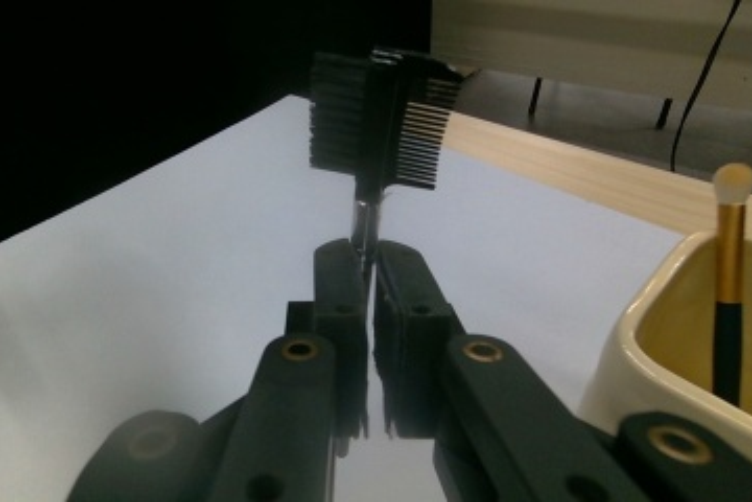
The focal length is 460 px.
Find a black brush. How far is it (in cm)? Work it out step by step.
Pixel: (383, 97)
Endpoints: (312, 158), (437, 158)
Apparent span = 437 - 312 = 125 px
Real span ≈ 2.5 cm
Distance from the camera = focal length · real span / apparent span = 460 · 2.5 / 125 = 9.2 cm
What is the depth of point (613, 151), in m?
1.489
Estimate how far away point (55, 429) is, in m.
0.280
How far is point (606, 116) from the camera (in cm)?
164.8
